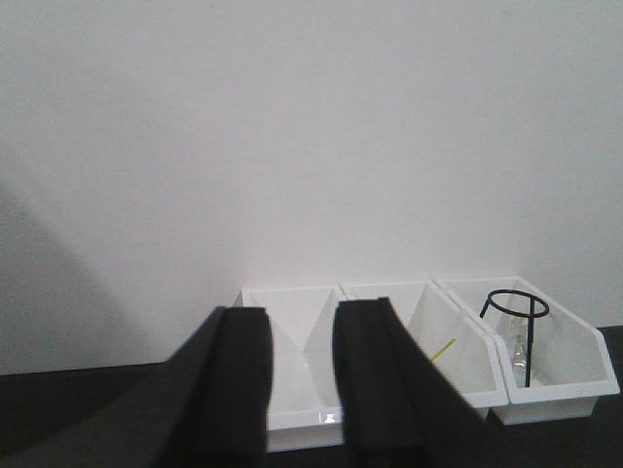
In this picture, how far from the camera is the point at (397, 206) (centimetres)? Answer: Approx. 74.5 cm.
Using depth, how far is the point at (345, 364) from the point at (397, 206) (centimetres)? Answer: Approx. 66.8 cm.
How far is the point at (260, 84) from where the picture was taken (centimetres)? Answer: Approx. 65.8 cm.
